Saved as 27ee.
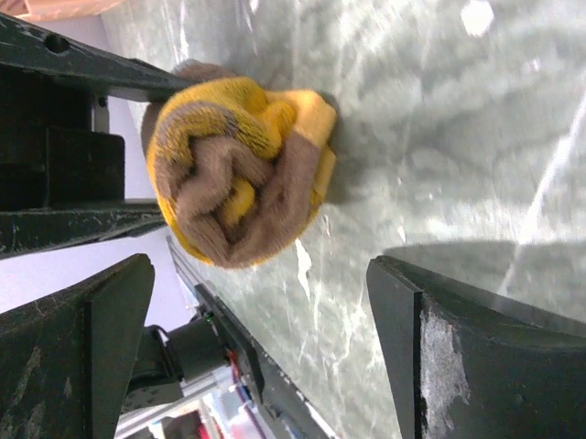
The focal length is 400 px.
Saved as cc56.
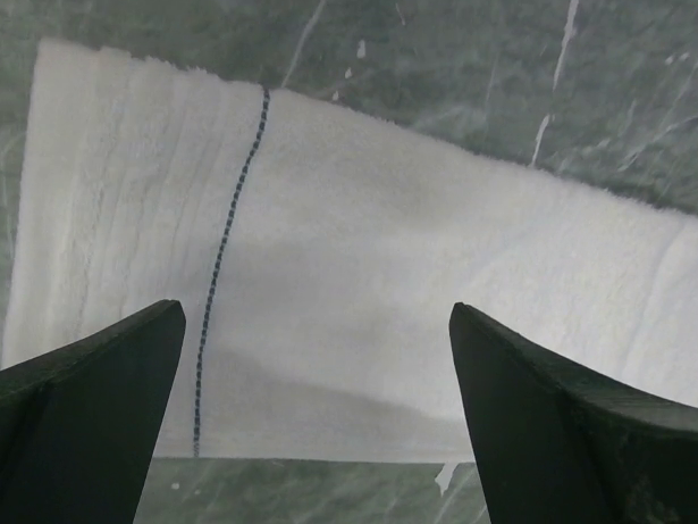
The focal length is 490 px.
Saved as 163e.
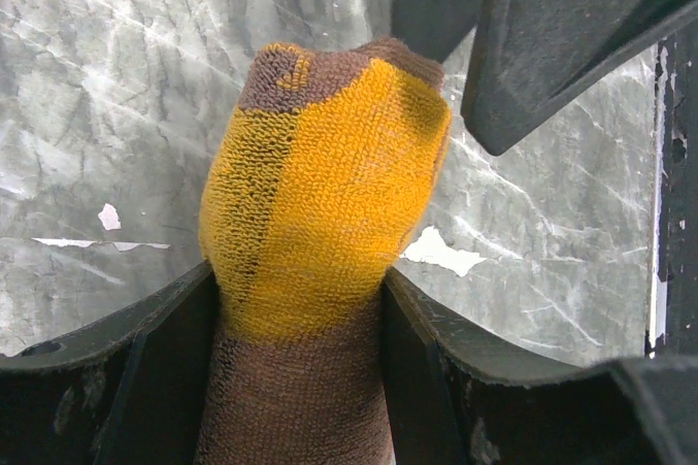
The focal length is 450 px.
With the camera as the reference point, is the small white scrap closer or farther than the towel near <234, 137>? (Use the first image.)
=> closer
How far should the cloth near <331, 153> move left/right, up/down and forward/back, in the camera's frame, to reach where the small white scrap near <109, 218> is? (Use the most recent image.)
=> left: 0.074 metres, then down: 0.015 metres, then forward: 0.045 metres
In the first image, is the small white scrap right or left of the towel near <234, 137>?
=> right
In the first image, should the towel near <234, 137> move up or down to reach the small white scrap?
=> up
